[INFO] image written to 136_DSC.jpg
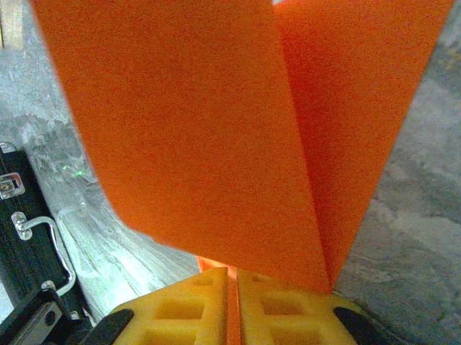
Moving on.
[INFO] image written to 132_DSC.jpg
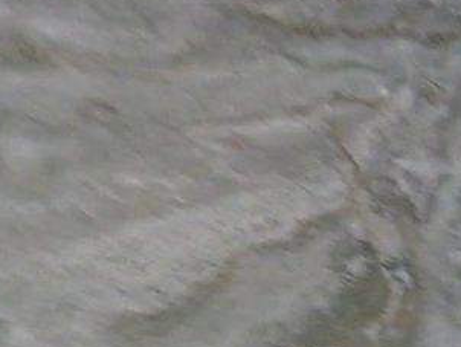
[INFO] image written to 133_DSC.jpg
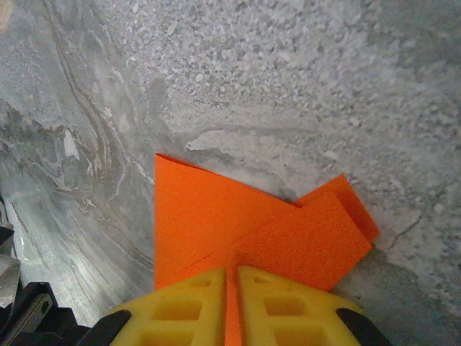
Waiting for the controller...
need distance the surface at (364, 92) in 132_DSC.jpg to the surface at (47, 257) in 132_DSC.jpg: 15.3 cm.
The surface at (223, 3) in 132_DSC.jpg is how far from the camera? 29.0 cm.
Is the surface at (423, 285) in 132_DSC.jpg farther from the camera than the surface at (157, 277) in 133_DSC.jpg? Yes.
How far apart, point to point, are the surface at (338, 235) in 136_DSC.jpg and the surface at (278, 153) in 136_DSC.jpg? 2.3 cm.
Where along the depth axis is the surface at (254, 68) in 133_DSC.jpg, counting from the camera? 7.6 cm.
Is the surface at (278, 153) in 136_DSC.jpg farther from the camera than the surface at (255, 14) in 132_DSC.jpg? No.
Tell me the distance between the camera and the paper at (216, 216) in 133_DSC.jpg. 9.5 cm.
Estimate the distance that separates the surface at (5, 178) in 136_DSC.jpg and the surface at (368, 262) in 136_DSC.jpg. 40.0 cm.
